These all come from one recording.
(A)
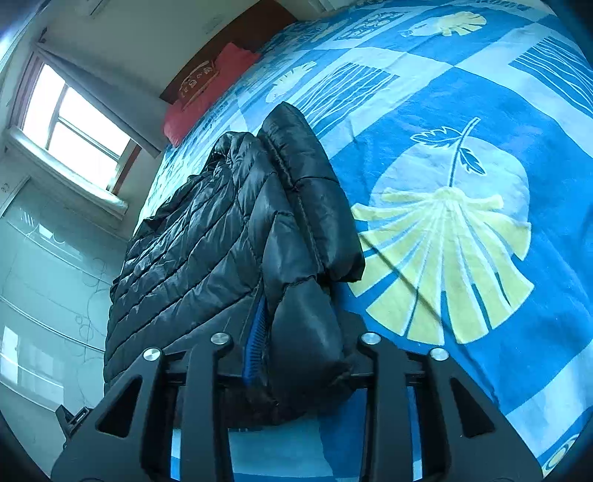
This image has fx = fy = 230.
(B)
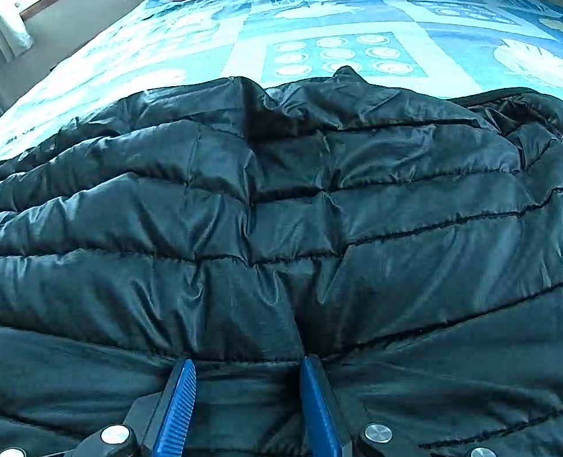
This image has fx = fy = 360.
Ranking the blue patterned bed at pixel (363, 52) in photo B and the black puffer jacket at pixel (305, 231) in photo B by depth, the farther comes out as the blue patterned bed.
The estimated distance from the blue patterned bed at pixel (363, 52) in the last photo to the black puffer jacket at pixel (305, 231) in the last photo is 11 inches.
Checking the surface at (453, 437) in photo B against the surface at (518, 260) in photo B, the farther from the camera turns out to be the surface at (518, 260) in photo B.
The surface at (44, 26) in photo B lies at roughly 56 inches from the camera.
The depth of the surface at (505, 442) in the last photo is 3 inches.
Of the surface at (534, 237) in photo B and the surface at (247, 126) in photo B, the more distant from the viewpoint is the surface at (247, 126) in photo B.
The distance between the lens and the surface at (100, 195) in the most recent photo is 6 inches.
